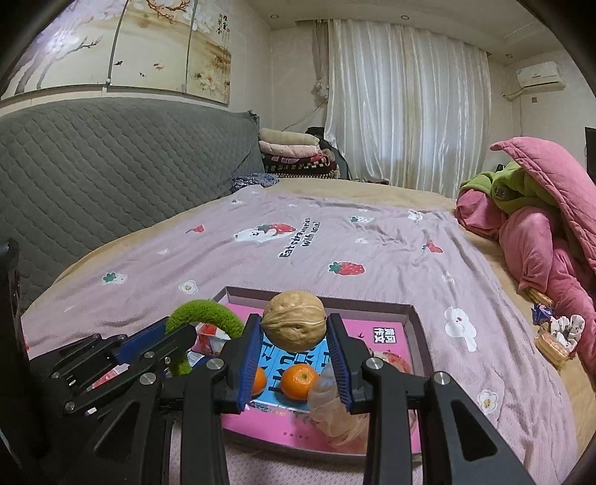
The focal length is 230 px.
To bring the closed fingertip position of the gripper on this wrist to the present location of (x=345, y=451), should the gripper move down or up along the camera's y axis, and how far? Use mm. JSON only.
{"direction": "down", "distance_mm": 115}

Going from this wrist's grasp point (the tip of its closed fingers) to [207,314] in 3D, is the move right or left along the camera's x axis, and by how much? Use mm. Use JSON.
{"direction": "left", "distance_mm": 63}

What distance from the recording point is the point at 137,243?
0.582 meters

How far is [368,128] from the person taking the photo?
87.31 inches

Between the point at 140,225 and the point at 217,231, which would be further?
the point at 140,225

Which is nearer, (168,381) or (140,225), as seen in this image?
(168,381)

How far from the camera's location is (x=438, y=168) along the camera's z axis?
7.205 ft

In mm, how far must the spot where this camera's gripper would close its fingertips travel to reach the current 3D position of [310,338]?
25

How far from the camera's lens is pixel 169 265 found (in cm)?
46.2

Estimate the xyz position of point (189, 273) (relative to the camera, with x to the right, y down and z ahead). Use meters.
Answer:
(-0.217, 0.025, 0.431)

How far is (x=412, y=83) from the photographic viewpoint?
5.896 feet

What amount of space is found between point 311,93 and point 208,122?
179.7 cm

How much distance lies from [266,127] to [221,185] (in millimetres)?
1588

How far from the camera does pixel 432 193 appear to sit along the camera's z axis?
134.2 centimetres

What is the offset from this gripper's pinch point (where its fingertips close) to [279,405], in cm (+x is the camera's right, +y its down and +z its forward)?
(-1.8, 11.1, 7.2)

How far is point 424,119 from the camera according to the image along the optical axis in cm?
197.1

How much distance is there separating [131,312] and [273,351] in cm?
26.3

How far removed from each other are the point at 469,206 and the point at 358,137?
78.15 inches

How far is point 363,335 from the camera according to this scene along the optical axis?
0.972ft

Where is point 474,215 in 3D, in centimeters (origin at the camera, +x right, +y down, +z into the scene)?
(70.1, -17.7, 68.5)

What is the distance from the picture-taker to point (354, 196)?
3.660 feet

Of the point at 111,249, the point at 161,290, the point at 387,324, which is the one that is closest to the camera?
the point at 387,324

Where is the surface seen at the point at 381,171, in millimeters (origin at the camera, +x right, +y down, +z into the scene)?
(1009, -1054, 2405)

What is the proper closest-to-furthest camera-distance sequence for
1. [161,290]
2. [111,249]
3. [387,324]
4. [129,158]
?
[387,324]
[161,290]
[111,249]
[129,158]

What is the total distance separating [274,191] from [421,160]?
2.000 metres

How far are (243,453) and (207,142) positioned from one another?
4.377 feet

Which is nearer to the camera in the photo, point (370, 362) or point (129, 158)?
point (370, 362)
